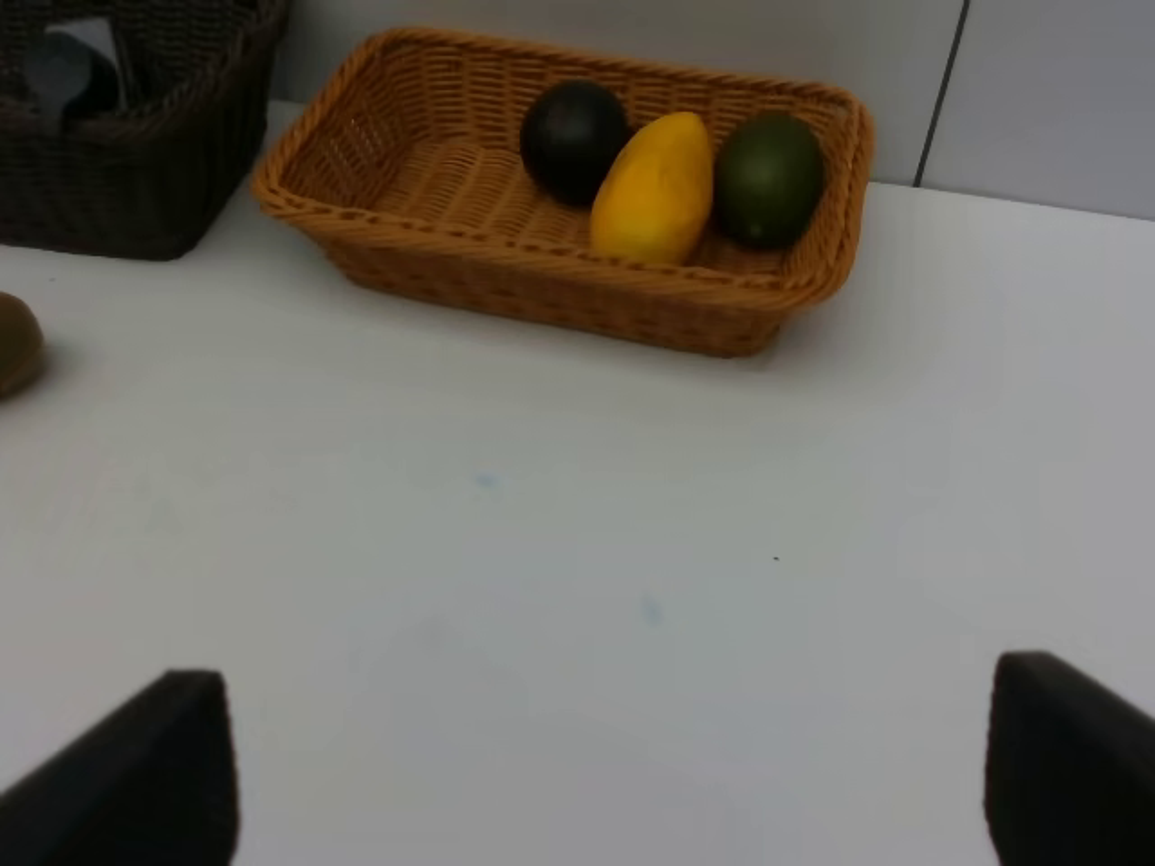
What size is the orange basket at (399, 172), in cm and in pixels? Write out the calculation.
Physical size: about 30.0 cm
Opposite edges: (274, 149), (858, 232)
Size in the image = sqrt((858 - 274)^2 + (232 - 149)^2) = 590 px
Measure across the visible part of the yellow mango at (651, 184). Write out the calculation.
Physical size: about 5.4 cm
Opposite edges: (607, 178), (711, 193)
Size in the image = sqrt((711 - 607)^2 + (193 - 178)^2) = 105 px
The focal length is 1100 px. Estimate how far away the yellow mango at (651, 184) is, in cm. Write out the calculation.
Distance from the camera = focal length * physical size / size in the image = 1100 * 5.4 / 105 = 56.6 cm
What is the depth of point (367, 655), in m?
0.45
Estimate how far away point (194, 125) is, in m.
0.56
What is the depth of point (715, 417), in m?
0.55
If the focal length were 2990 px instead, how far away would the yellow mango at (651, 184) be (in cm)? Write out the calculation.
Distance from the camera = focal length * physical size / size in the image = 2990 * 5.4 / 105 = 153.8 cm
